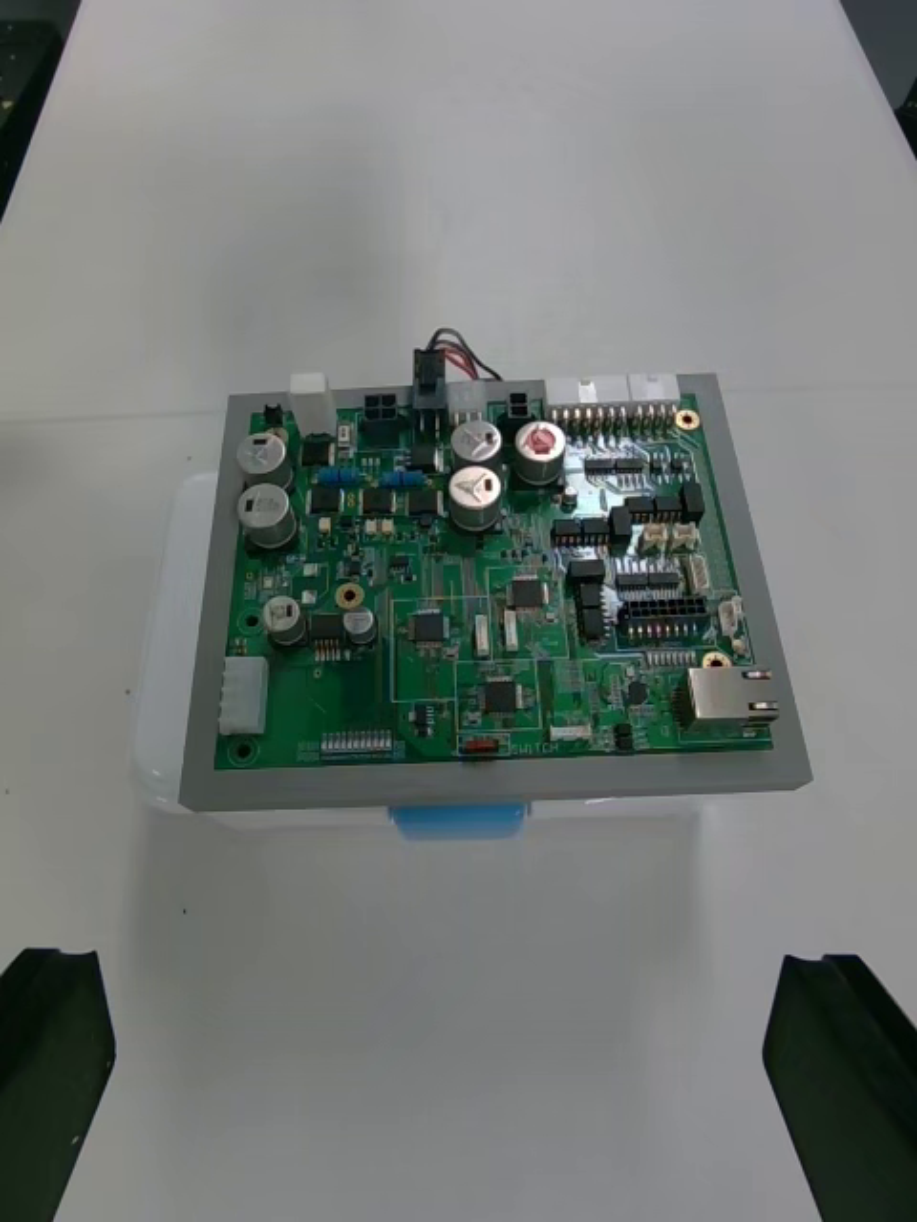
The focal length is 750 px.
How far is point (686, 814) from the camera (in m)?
0.356
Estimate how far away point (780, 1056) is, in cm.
10.0
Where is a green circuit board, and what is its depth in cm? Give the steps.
Position in the image: (497, 642)
Edge pixels: (234, 589), (732, 569)
Span in pixels = √((732 − 234)² + (589 − 569)²) = 498 px
Actual span ≈ 16.8 cm
Depth = focal length × actual span ÷ span in pixels = 750 × 16.8 ÷ 498 = 25.3 cm
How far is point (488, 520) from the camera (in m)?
0.257
